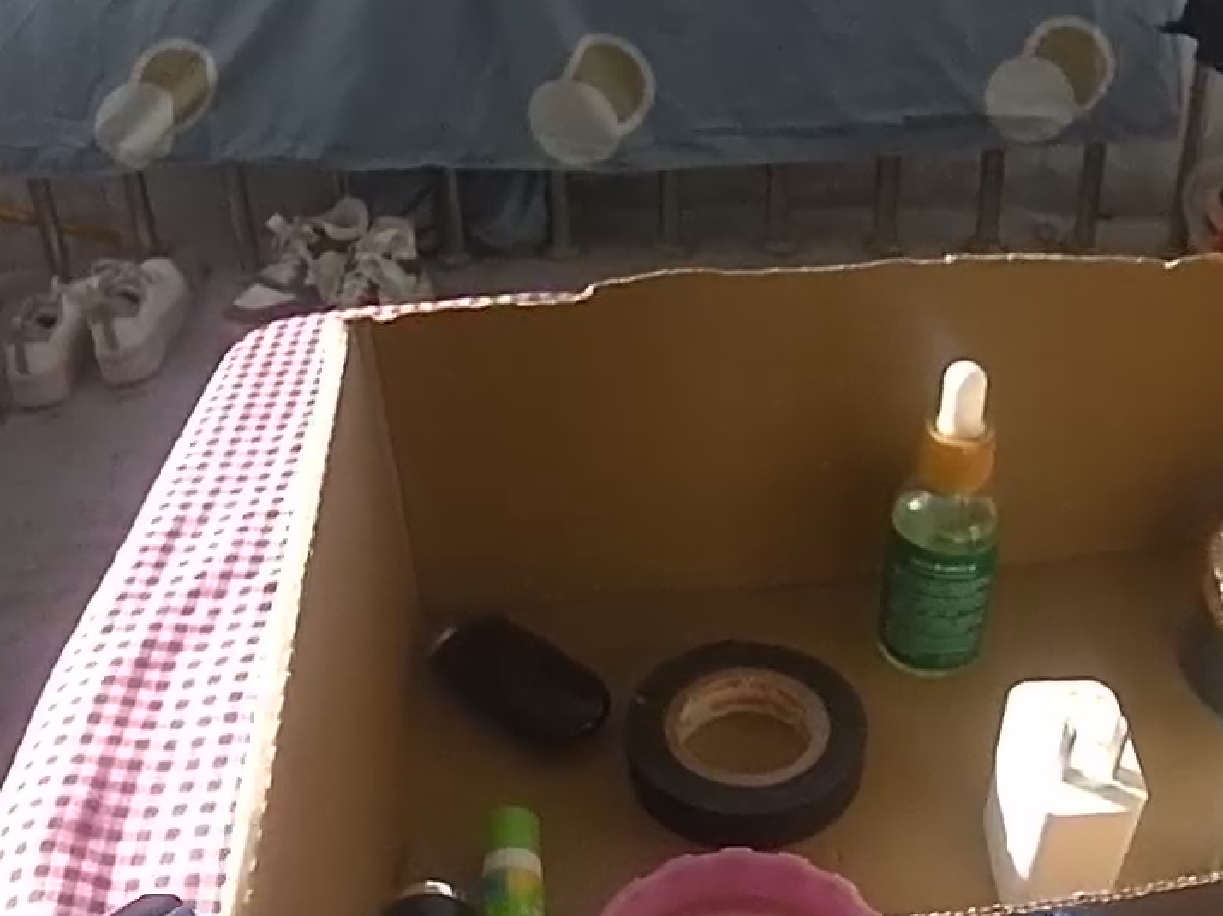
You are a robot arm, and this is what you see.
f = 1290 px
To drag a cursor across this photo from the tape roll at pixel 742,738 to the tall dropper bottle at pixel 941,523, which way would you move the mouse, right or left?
right
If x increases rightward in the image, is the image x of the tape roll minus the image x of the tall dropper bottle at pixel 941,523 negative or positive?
negative
